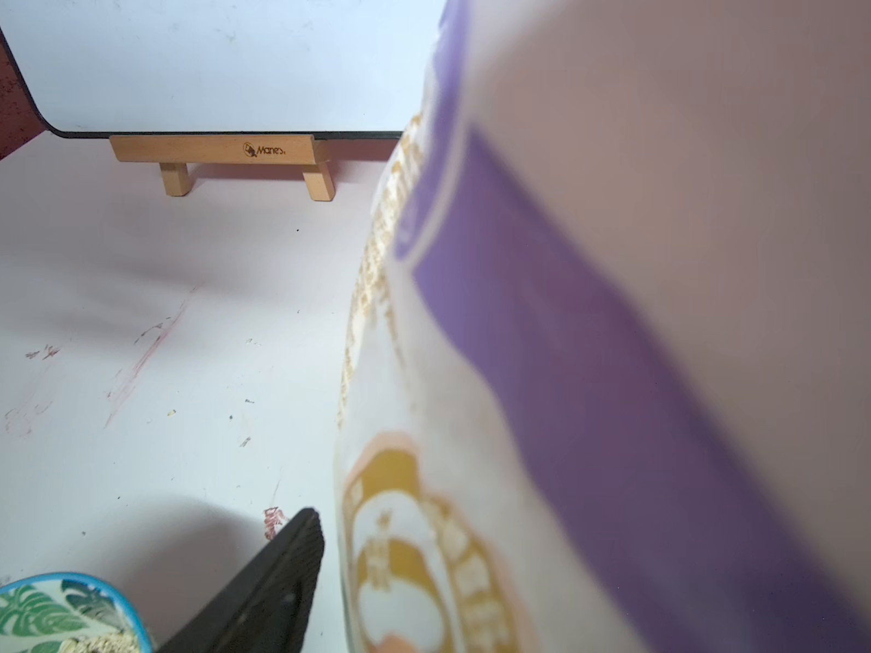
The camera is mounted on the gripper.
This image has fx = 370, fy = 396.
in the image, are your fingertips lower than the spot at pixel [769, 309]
Yes.

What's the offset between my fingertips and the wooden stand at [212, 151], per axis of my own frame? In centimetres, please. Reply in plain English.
Getting the fingertips onto the wooden stand at [212, 151] requires moving 20.4 centimeters left, 7.0 centimeters up and 26.4 centimeters forward.

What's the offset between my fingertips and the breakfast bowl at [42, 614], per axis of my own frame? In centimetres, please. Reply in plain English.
Getting the fingertips onto the breakfast bowl at [42, 614] requires moving 16.1 centimeters left, 7.1 centimeters down and 1.5 centimeters forward.

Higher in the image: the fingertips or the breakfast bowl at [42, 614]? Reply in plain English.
In the image, the fingertips appear higher than the breakfast bowl at [42, 614].

